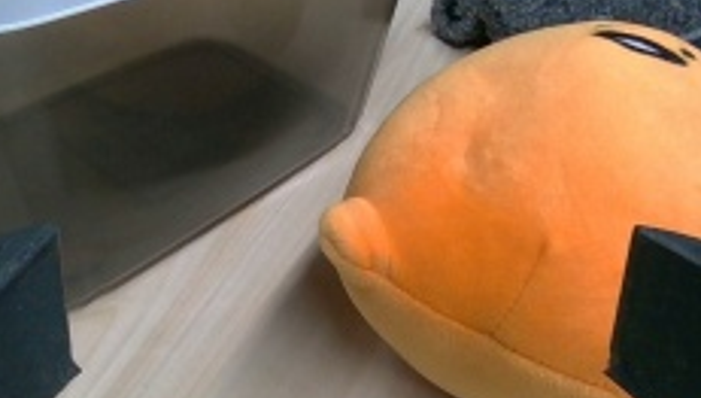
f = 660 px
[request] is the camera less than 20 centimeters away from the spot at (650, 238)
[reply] Yes
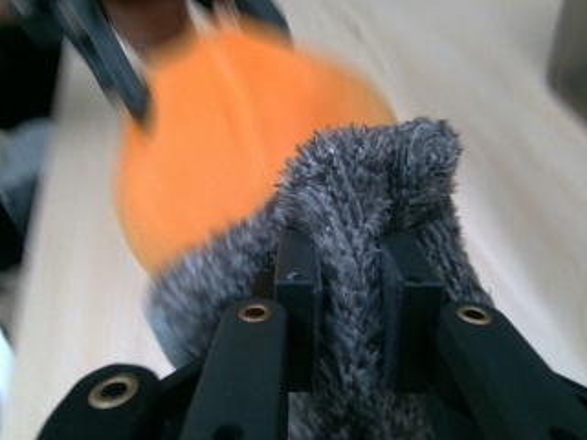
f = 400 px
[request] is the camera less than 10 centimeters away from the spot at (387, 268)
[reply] Yes
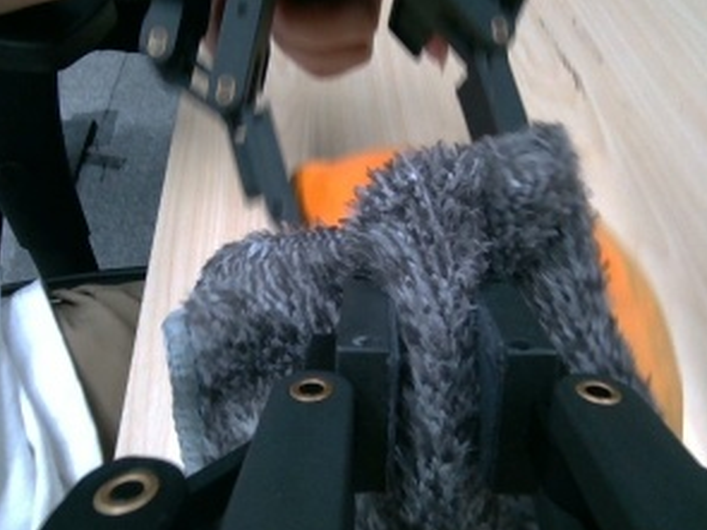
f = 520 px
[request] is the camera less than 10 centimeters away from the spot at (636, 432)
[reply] Yes
